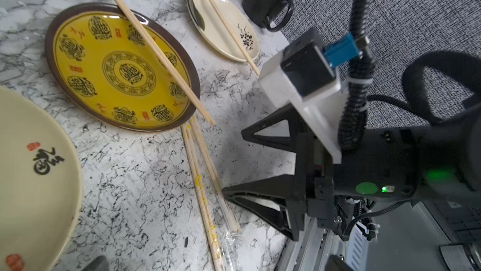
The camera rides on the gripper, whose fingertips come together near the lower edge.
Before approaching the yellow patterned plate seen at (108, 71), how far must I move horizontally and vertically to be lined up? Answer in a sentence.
Lining up the fingers on the yellow patterned plate seen at (108, 71) means moving them 10.4 centimetres left and 5.2 centimetres up.
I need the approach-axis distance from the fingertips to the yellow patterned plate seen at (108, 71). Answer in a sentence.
The gripper's remaining advance to be level with the yellow patterned plate seen at (108, 71) is 15.8 centimetres.
